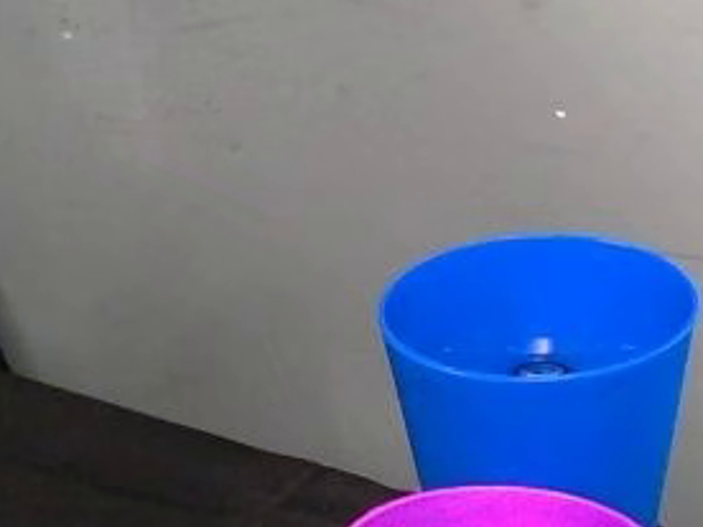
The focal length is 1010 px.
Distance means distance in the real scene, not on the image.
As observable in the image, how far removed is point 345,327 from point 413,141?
7.62 inches

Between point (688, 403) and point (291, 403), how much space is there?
36.4cm

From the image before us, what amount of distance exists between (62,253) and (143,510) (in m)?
0.58

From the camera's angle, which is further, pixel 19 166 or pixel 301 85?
pixel 19 166

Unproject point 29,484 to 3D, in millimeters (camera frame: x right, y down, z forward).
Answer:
(-140, 97, 446)

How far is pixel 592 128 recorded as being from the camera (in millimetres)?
613

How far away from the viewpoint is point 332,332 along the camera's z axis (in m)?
0.83

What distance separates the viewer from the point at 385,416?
2.788 feet

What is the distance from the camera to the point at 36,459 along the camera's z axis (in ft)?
1.51

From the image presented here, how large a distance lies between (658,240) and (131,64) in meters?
0.42

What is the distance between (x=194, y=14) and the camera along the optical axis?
2.390 ft

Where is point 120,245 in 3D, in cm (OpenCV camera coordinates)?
(-20.3, -1.5, 90.6)

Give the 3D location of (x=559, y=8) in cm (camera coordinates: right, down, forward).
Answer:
(12.2, -15.0, 58.5)

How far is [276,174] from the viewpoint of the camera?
767 millimetres

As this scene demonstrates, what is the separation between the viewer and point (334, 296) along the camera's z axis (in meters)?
0.81

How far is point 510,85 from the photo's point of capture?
626 mm

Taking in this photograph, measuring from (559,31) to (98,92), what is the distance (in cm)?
39.7

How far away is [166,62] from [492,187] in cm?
27.0

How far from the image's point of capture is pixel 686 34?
21.80 inches
